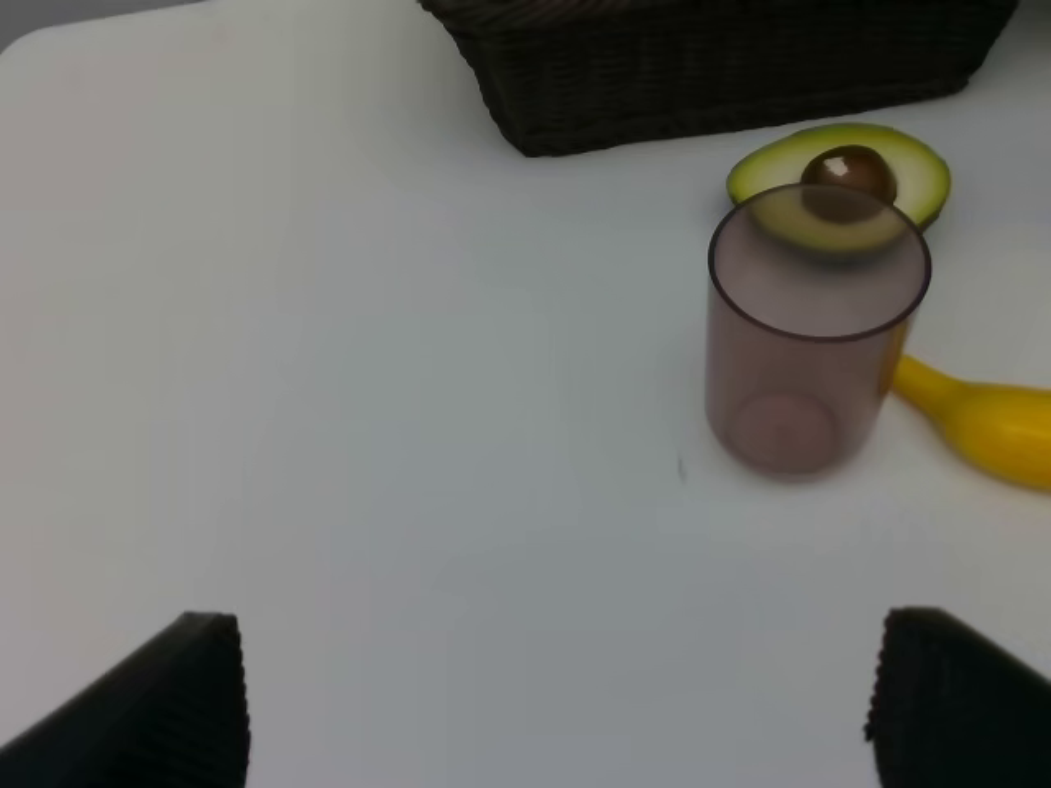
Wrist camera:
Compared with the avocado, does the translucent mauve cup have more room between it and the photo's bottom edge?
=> no
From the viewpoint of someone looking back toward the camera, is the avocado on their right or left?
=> left
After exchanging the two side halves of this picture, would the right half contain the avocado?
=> no
